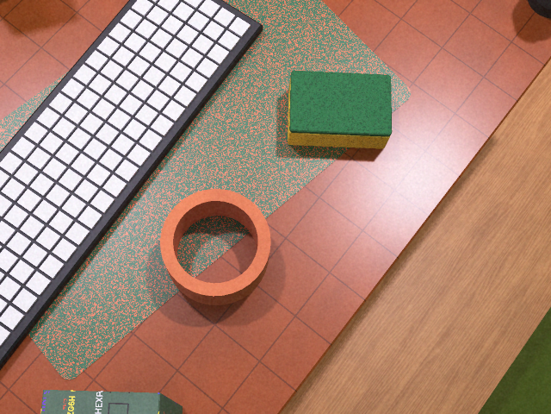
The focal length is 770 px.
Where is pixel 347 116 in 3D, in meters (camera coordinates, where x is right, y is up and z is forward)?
(0.069, 0.087, 0.738)

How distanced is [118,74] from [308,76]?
0.190m

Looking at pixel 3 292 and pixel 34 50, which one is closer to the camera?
pixel 3 292

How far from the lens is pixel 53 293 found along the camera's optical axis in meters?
0.701

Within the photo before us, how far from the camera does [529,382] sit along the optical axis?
1.201 metres

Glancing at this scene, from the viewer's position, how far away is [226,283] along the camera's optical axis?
675 mm

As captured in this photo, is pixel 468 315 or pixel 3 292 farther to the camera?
pixel 468 315

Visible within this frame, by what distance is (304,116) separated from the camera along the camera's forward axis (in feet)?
2.413

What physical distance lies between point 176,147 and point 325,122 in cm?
15.0

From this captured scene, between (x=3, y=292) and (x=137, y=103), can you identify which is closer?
(x=3, y=292)

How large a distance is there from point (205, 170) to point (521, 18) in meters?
0.379

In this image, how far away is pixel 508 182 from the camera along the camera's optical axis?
4.877 feet

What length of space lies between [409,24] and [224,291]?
0.357 meters

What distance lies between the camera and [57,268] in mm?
704

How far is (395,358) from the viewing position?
1.378m

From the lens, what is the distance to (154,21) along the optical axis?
783 mm

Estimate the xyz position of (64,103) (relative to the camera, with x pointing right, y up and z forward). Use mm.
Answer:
(-208, 102, 752)

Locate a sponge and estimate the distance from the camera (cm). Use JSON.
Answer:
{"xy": [339, 109], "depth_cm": 73.9}
